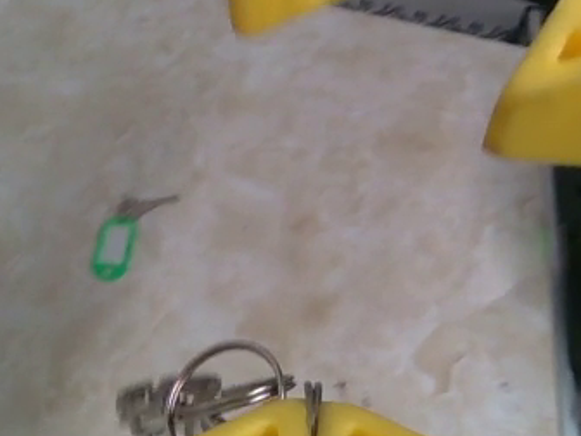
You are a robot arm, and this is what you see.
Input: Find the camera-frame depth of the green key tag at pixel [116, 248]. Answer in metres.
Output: It's about 0.444 metres away.
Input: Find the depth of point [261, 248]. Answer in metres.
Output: It's about 0.456 metres away.
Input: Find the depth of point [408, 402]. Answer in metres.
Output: It's about 0.397 metres away.
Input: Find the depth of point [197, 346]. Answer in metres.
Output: It's about 0.406 metres away.
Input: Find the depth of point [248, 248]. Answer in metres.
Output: It's about 0.455 metres away.
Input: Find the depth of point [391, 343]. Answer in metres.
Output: It's about 0.420 metres away.
